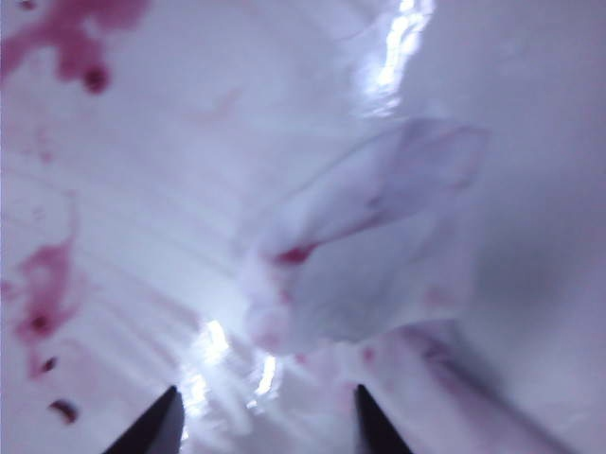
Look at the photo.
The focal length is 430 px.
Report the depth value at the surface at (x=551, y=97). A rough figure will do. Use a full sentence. Relative to the camera, the surface at (x=551, y=97) sits at a depth of 0.12 meters.
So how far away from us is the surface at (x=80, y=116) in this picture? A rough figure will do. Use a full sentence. The surface at (x=80, y=116) sits 0.15 meters from the camera.
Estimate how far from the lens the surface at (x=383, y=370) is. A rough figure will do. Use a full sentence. Seen from the camera, the surface at (x=383, y=370) lies at a depth of 0.14 meters.
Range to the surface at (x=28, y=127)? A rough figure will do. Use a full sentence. The distance between the lens and the surface at (x=28, y=127) is 0.16 meters.
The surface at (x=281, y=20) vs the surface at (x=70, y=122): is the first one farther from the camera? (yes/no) no
